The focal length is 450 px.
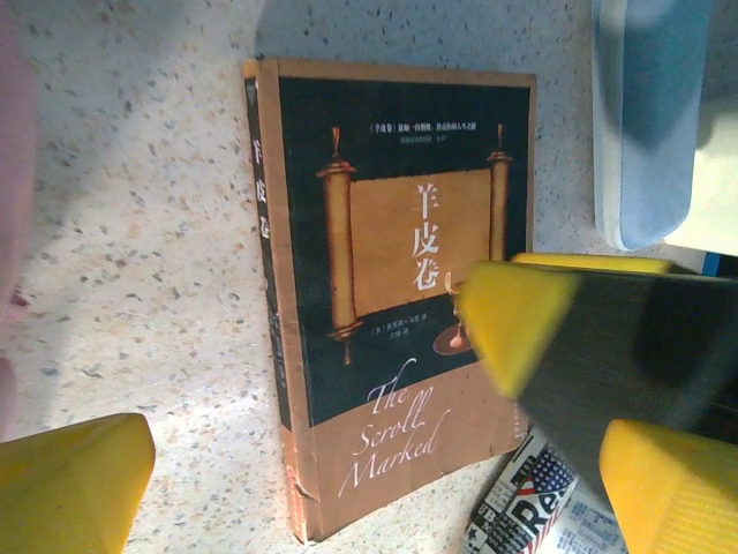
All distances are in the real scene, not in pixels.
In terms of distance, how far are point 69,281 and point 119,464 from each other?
8.2 centimetres

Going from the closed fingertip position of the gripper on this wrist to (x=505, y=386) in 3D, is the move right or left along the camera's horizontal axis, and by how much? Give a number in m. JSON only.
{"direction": "right", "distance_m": 0.033}

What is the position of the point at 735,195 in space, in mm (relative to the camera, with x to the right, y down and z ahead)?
(278, -61, 337)

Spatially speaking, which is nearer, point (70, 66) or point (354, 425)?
point (70, 66)

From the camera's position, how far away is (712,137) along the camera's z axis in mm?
342

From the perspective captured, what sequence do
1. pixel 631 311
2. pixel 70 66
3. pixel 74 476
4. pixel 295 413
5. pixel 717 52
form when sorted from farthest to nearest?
pixel 717 52, pixel 295 413, pixel 70 66, pixel 631 311, pixel 74 476

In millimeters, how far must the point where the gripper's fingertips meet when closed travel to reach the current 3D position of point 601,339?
56

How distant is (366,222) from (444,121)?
5.9cm

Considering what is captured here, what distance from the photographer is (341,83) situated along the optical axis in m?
0.166

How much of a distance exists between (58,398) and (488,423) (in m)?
0.203

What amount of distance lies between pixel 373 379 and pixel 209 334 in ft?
0.252

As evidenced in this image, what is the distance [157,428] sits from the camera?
0.167 meters

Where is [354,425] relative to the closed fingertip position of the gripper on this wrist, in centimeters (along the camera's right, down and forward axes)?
(-0.8, 3.4, 11.3)

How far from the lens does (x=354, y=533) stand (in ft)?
0.797

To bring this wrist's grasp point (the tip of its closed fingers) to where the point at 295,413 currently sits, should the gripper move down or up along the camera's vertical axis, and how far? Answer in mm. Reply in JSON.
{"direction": "down", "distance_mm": 23}

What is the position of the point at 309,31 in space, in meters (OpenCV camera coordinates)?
(-0.023, -0.093, 0.169)

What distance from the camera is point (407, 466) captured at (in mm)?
228

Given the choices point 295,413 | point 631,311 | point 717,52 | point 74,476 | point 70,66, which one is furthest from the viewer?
point 717,52

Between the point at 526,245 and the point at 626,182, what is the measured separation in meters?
0.087

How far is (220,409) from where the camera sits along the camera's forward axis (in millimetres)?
181

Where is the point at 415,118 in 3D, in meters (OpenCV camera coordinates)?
(0.020, -0.067, 0.189)

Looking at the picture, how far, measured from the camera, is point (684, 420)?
0.309ft

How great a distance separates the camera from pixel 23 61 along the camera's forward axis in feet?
0.406

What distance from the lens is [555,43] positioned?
0.254 meters

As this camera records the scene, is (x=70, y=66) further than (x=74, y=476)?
Yes

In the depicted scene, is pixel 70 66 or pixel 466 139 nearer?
pixel 70 66

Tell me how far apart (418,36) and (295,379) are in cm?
15.8
